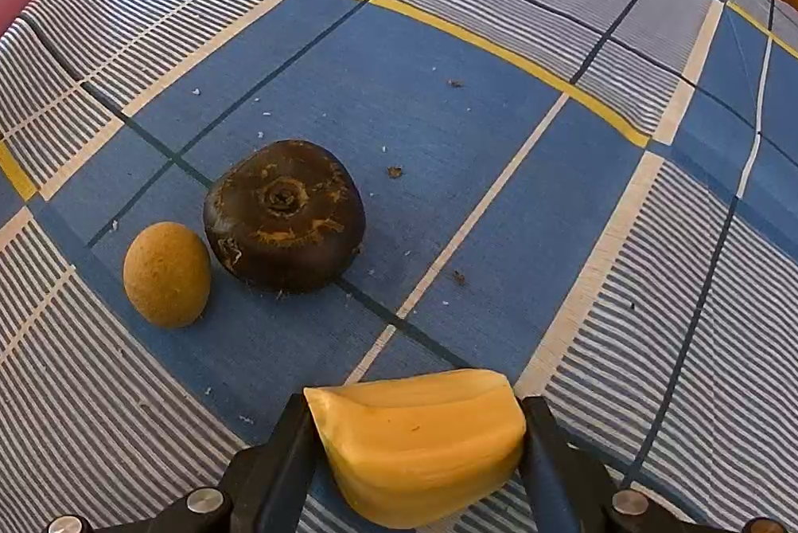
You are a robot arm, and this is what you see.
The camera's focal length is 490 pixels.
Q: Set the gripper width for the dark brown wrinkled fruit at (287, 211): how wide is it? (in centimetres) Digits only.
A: 4.0
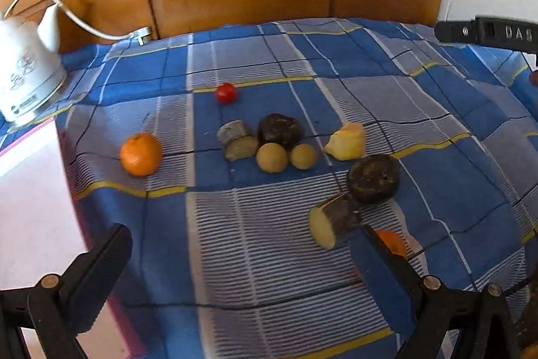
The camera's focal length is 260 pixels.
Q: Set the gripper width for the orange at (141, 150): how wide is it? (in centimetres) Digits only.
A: 4.0
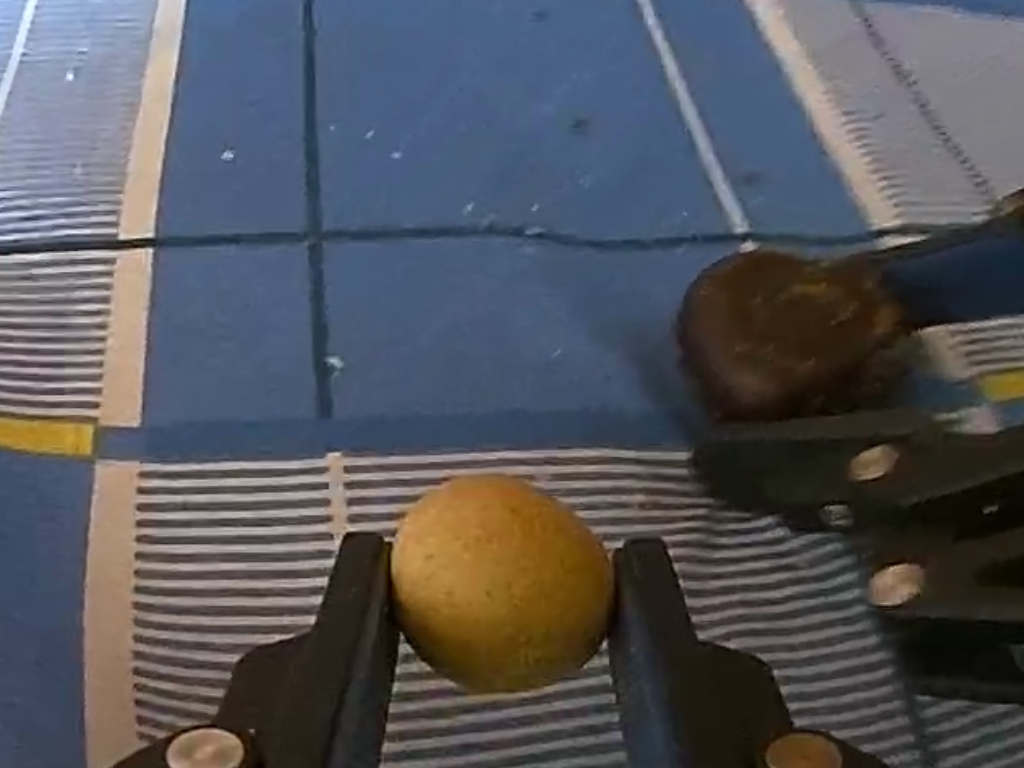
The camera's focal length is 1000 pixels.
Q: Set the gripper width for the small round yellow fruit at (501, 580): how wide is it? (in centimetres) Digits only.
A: 2.5
